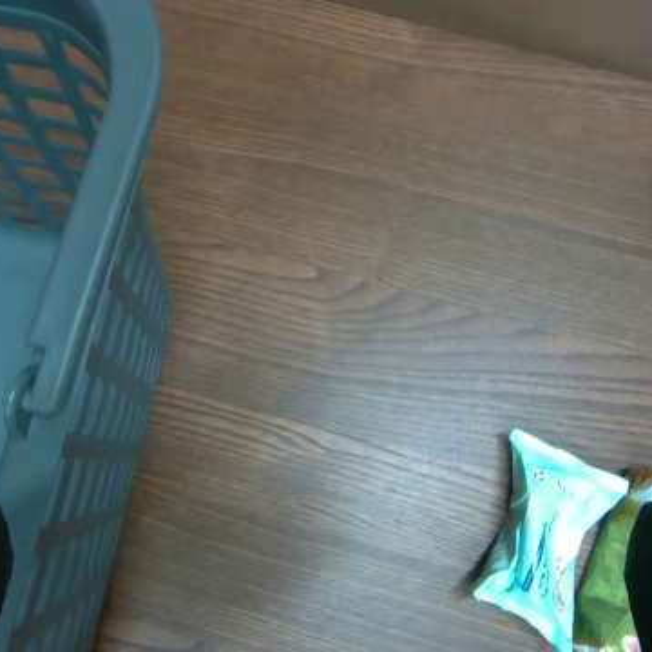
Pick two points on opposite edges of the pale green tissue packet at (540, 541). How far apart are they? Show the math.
Actual size ≈ 11.7 cm
Edges: (516, 613), (571, 454)
Size in pixels = √((571 - 516)² + (613 - 454)²) = 168 px
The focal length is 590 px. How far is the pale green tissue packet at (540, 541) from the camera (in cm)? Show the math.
Distance = focal length · actual size / size in pixels = 590 · 11.7 / 168 = 41.1 cm
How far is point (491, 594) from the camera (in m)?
0.393
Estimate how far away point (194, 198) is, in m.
0.488
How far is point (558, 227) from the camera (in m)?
0.487
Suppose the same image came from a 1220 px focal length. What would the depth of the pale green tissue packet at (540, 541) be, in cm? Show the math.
Distance = focal length · actual size / size in pixels = 1220 · 11.7 / 168 = 85.0 cm
